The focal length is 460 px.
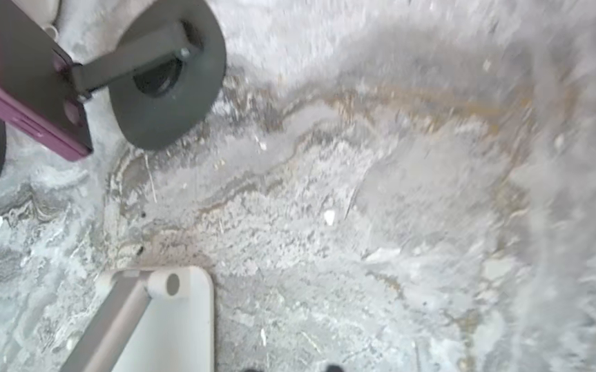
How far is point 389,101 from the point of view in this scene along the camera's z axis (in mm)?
196

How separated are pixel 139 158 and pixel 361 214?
13.3 cm

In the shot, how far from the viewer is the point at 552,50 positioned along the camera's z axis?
0.556ft

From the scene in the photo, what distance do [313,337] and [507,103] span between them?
0.119 m

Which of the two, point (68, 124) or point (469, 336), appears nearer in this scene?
point (469, 336)

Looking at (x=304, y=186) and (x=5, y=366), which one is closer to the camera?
(x=304, y=186)

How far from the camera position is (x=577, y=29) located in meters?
0.166

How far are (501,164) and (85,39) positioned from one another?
255 millimetres

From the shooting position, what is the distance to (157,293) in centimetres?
21.8

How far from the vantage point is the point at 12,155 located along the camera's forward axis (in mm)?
311

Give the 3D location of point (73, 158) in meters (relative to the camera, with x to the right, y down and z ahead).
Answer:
(-0.115, -0.014, 0.235)

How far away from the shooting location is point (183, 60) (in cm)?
24.2

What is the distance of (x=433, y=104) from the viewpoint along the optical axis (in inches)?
7.40

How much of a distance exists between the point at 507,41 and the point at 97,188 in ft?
0.742

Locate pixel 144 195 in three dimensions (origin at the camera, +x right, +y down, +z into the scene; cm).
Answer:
(-8.4, 0.4, 25.4)

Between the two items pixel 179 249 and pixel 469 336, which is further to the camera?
pixel 179 249

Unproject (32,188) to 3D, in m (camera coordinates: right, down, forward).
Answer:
(-0.172, 0.000, 0.298)

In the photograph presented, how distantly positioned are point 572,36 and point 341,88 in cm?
9.1

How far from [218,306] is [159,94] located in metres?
0.110

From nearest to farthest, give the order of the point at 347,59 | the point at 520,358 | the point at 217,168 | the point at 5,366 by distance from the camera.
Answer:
the point at 520,358 → the point at 347,59 → the point at 217,168 → the point at 5,366

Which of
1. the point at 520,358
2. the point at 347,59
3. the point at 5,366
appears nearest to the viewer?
the point at 520,358

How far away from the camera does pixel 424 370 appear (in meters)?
0.183

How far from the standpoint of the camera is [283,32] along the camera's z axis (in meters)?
0.223
